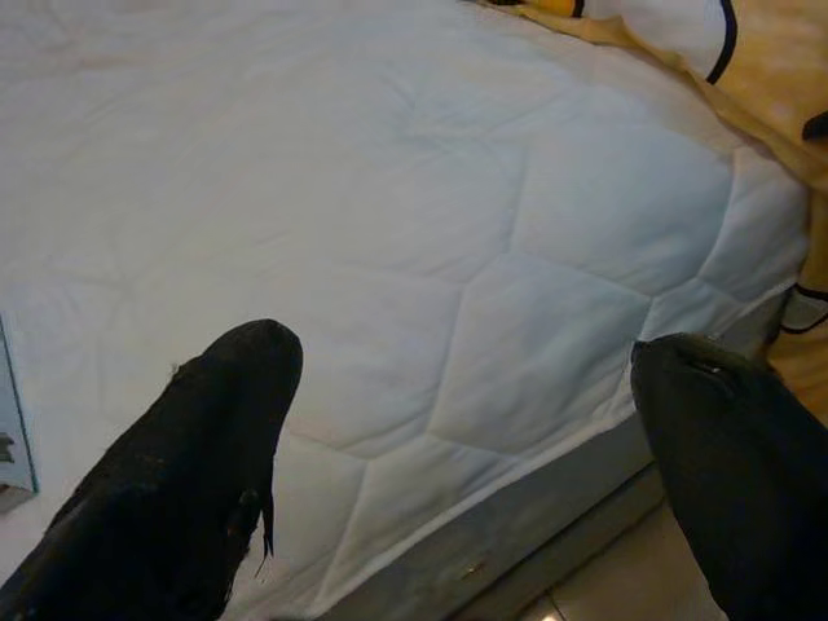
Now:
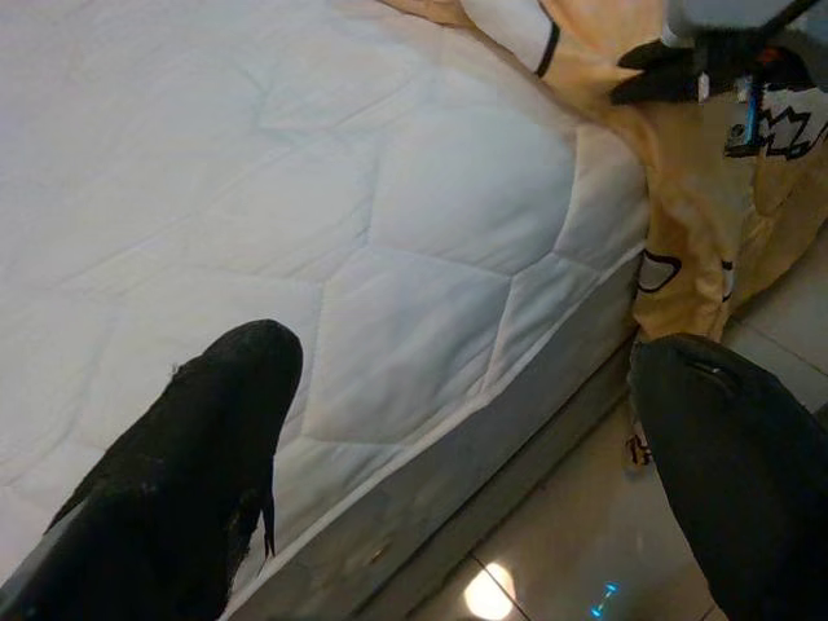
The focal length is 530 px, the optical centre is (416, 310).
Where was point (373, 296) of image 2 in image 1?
[511, 302]
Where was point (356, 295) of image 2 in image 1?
[494, 299]
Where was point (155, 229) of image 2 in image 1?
[303, 220]
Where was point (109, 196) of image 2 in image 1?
[262, 187]
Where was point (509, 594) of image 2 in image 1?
out of view
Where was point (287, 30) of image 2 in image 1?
[438, 44]
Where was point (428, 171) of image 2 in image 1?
[576, 183]
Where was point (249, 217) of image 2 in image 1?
[393, 215]
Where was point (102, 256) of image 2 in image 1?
[253, 241]
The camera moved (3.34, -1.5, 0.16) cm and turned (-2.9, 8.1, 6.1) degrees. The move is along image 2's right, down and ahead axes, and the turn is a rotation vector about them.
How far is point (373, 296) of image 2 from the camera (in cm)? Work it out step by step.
Same point in image 1: (511, 302)
Lens distortion: small
With the camera's turn undone = (511, 302) rotated by (2.9, -8.1, -6.1) degrees = (433, 269)
Disparity in x = 433 - 373 = 60 px
Pixels from centre = 433 - 416 = 17 px
Depth = (focal length * move right - pixels from centre * move ahead) / disparity = (530 * 3.34 - 17 * 0.16) / 60 = (1770.2 - 2.72) / 60 = 1767.48 / 60 = 29.5 cm
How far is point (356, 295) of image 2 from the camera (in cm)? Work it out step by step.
Same point in image 1: (494, 299)
Lens distortion: small
With the camera's turn undone = (494, 299) rotated by (2.9, -8.1, -6.1) degrees = (416, 268)
Disparity in x = 416 - 356 = 60 px
Pixels from centre = 416 - 416 = 0 px
Depth = (focal length * move right - pixels from centre * move ahead) / disparity = (530 * 3.34 - 0 * 0.16) / 60 = (1770.2 - 0) / 60 = 1770.2 / 60 = 29.5 cm
